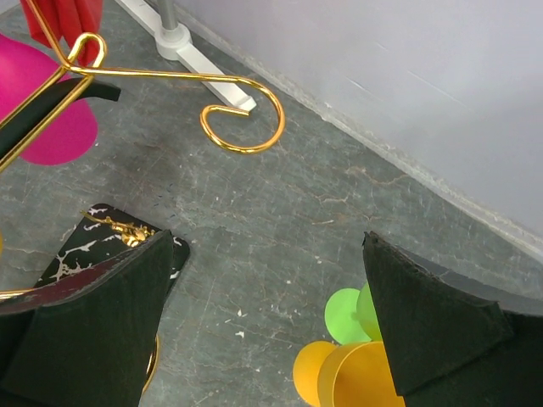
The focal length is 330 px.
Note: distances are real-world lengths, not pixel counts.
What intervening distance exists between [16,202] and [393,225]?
0.522 metres

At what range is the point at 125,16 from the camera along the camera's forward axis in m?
0.571

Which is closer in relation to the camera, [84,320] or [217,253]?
[84,320]

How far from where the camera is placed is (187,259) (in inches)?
16.46

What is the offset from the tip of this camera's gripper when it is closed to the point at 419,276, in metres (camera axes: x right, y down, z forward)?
(0.044, 0.004, -0.055)

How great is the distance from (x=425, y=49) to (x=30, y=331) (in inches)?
17.21

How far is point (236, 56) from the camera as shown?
0.568 m

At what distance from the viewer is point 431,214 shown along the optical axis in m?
0.518

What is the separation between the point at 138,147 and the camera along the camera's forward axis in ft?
1.582

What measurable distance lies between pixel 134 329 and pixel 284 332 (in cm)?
34.0

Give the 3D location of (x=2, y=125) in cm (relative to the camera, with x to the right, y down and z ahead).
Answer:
(-14.2, -4.2, 17.3)

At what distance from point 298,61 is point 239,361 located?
0.429m

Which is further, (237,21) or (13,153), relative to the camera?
(237,21)

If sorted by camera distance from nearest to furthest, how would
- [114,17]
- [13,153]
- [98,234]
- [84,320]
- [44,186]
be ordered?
[84,320] < [13,153] < [98,234] < [44,186] < [114,17]

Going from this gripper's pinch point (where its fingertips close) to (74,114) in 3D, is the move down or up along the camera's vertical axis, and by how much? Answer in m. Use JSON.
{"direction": "up", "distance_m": 0.101}

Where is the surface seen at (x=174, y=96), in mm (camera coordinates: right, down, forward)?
(-154, -172, 525)

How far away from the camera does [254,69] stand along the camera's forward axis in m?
0.566

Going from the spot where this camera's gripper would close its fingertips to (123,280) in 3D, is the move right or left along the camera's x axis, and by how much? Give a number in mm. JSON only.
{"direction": "left", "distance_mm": 42}

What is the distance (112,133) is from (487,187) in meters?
0.558

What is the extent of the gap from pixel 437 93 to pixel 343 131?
0.542 ft

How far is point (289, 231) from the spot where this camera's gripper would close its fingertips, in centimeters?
32.3

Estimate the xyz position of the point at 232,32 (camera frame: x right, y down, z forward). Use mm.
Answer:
(-63, -284, 544)

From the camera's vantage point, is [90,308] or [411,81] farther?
[411,81]

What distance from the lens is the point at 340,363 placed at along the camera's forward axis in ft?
0.854

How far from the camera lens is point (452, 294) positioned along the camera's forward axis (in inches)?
3.15

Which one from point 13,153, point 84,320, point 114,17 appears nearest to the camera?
point 84,320

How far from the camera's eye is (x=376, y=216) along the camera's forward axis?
501 mm
